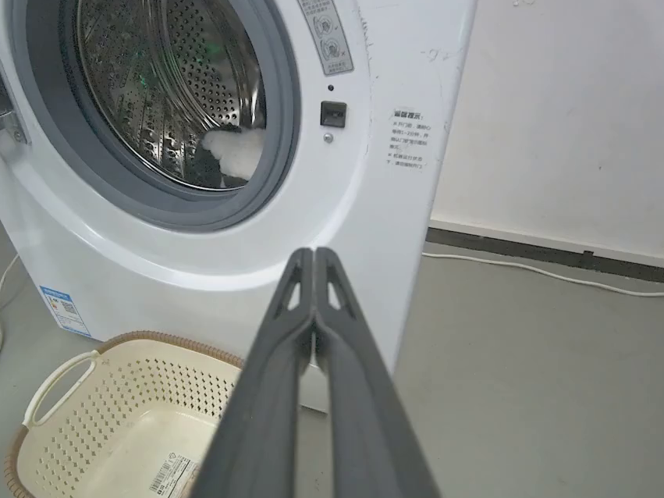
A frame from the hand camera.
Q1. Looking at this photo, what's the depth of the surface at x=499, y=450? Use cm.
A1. 59.3 cm

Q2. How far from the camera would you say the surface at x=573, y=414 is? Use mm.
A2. 643 mm

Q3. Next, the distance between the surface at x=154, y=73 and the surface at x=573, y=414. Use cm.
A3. 89.4 cm

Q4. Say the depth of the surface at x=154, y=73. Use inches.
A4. 24.1 in

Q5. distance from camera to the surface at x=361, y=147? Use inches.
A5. 13.4 in

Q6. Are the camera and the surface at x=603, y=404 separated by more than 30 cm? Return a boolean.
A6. true

